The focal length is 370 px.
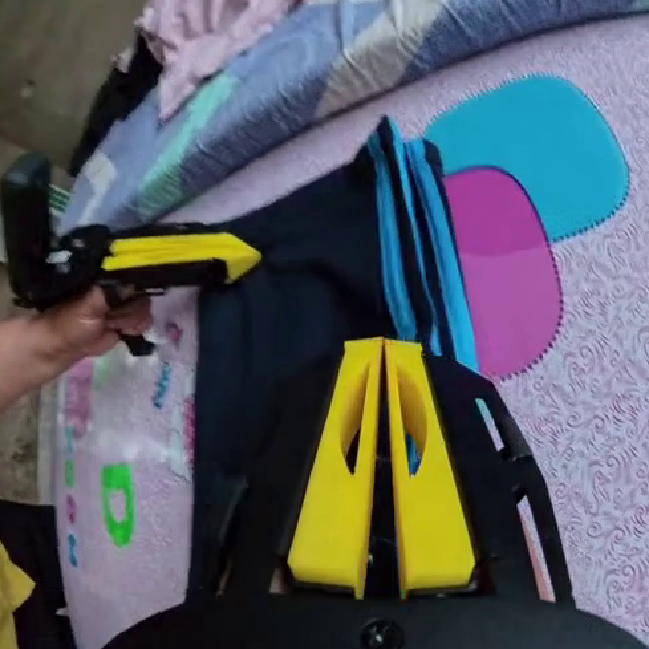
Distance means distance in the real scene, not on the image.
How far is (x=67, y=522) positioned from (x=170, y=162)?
2.405 feet

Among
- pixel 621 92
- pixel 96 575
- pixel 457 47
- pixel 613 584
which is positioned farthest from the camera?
pixel 96 575

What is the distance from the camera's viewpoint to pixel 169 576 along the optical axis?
1.338 ft

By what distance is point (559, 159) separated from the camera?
26.6 centimetres

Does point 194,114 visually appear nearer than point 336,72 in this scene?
No

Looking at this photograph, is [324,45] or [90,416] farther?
[90,416]

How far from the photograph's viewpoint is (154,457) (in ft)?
1.578

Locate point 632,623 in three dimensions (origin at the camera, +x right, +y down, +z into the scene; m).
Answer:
(0.200, 0.200, 0.140)

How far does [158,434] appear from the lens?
48.7cm

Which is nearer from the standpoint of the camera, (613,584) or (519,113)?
(613,584)

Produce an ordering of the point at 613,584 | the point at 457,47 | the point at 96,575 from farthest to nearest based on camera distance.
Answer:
the point at 96,575 → the point at 457,47 → the point at 613,584

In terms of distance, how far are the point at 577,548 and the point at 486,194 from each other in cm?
29.3

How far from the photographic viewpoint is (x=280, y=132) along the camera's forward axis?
46.7 centimetres

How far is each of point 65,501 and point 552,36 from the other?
1126mm

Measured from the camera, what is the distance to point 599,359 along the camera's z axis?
213mm

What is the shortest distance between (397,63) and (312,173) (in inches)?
6.53

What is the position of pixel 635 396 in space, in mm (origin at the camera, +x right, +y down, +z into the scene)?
(207, 46, 191)

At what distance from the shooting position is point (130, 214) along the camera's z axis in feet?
2.054

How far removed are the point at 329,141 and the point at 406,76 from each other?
12.4cm

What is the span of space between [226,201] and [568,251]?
462 mm

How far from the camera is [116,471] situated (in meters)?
0.537

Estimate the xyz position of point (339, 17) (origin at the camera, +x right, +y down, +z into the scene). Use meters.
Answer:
(0.006, -0.408, 0.405)

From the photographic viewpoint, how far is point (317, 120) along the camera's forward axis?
0.451 m
